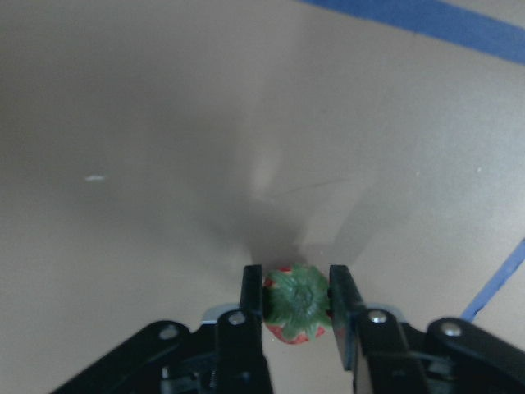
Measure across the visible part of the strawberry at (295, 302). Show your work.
True span ≈ 3.0 cm
Edges: (294, 265), (298, 343)
Span in pixels = √((298 - 294)² + (343 - 265)²) = 78 px
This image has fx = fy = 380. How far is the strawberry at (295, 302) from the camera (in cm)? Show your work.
Depth = focal length · true span / span in pixels = 380 · 3.0 / 78 = 14.6 cm
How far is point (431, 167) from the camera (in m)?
0.146
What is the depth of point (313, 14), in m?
0.110
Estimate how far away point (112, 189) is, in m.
0.133
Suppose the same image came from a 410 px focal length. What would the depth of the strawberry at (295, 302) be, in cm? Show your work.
Depth = focal length · true span / span in pixels = 410 · 3.0 / 78 = 15.8 cm
